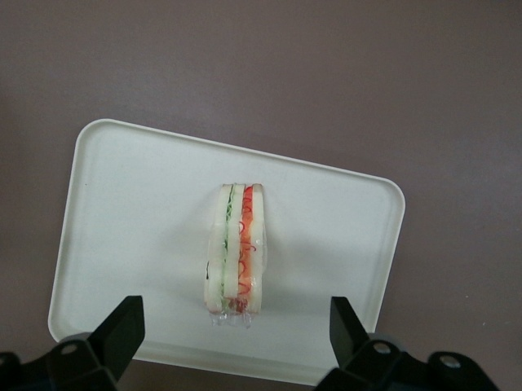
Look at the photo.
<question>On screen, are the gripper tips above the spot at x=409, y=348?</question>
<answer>Yes.</answer>
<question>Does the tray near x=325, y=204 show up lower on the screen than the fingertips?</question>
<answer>No.</answer>
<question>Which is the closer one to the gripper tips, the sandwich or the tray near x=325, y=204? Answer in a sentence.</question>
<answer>Closest is the sandwich.</answer>
